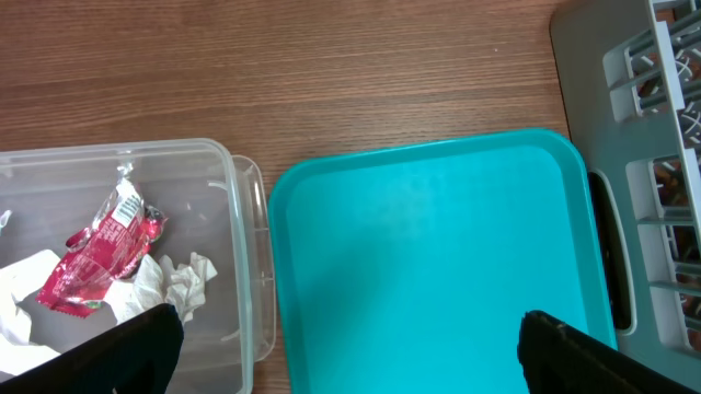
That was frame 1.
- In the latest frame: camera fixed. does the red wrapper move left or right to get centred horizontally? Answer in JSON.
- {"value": "right"}
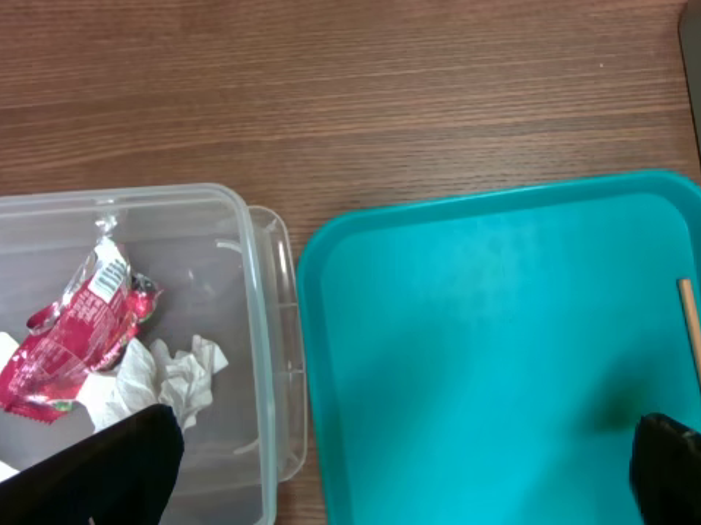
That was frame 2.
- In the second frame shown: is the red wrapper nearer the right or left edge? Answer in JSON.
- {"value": "left"}
